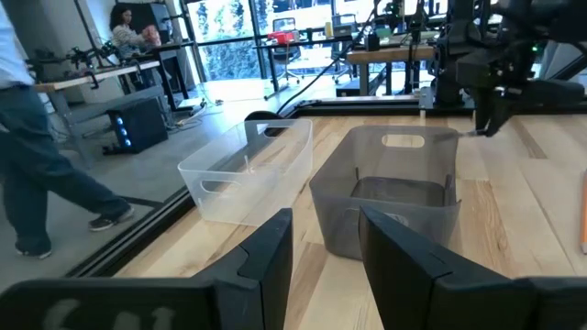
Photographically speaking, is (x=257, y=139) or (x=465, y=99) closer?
(x=257, y=139)

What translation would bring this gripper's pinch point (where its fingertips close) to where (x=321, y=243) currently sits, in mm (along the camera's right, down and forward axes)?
(18, 66, 227)

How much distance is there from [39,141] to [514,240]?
5.918 ft

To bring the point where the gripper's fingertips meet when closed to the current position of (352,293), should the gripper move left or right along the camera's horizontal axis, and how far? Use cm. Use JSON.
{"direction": "right", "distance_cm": 4.1}

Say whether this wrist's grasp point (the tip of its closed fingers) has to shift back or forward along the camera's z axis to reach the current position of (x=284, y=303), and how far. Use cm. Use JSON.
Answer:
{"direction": "back", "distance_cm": 2.3}

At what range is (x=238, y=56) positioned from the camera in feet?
13.651

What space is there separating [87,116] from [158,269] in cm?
329.7

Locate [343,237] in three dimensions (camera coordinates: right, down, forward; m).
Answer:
(0.048, 0.072, 0.304)

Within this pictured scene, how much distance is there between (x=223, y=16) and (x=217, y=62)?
0.629 meters

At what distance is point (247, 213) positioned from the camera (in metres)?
0.375

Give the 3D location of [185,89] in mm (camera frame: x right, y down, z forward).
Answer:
(-1482, -1054, 3965)

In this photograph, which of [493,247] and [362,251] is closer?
[362,251]

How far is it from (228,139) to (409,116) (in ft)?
1.398

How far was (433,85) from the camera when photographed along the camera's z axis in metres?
0.766

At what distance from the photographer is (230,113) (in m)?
3.716

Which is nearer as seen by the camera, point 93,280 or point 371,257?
point 93,280

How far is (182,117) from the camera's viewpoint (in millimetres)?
3790

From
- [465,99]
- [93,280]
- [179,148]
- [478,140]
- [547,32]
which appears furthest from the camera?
[179,148]

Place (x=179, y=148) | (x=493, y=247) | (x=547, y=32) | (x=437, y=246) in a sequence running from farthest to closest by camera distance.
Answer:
(x=179, y=148), (x=547, y=32), (x=493, y=247), (x=437, y=246)

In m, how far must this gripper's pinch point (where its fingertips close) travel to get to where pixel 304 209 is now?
0.297

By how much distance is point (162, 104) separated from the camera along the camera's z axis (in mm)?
3518

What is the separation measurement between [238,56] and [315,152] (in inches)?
157.14

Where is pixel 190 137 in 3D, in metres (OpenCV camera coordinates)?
(-1.199, -0.340, 3.353)

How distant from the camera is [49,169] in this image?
4.714 ft

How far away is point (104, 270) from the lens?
0.328 metres

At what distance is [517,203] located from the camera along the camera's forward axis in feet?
1.180

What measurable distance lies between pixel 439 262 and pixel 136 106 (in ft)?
11.408
